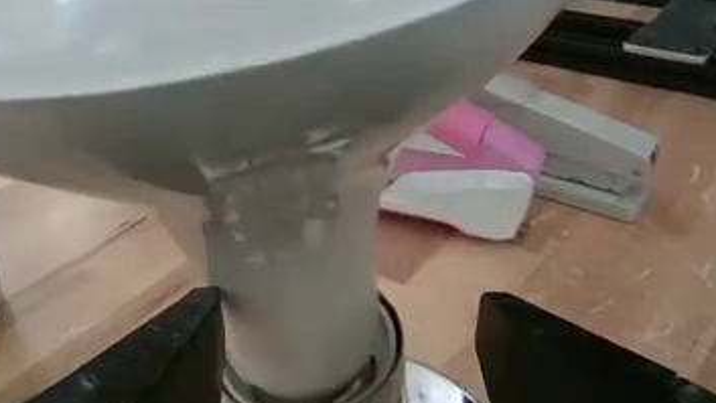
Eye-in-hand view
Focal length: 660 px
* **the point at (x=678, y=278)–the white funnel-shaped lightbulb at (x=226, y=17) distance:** 10.9 inches
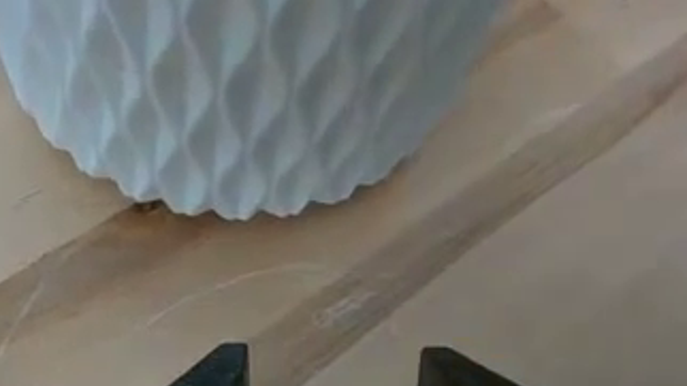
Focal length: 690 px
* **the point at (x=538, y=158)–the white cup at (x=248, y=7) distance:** 4.4 inches
